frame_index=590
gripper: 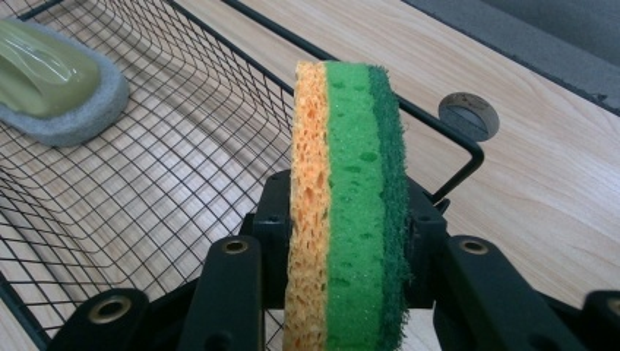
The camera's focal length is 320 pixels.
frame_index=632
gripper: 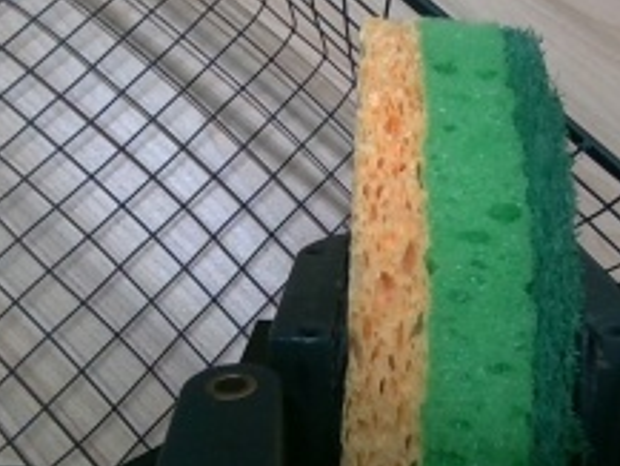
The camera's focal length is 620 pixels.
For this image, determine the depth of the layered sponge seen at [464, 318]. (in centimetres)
6.5 cm
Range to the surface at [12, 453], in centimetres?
17.0 cm
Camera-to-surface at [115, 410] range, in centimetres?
17.3 cm
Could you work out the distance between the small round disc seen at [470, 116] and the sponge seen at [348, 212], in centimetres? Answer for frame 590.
24.2 cm
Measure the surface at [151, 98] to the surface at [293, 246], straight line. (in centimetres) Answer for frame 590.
23.0 cm
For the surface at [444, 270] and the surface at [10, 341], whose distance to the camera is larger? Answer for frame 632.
the surface at [10, 341]
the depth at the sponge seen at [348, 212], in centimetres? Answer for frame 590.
6.8 cm
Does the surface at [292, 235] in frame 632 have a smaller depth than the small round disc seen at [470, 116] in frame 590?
yep
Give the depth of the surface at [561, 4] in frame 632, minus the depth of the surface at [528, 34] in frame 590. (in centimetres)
-92.8 cm
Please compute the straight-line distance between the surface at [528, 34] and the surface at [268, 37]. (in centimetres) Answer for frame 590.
124.8 cm
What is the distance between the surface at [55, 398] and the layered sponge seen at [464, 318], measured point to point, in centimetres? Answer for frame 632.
14.2 cm
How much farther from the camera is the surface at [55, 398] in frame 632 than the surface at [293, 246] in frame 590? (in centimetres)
10.2 cm
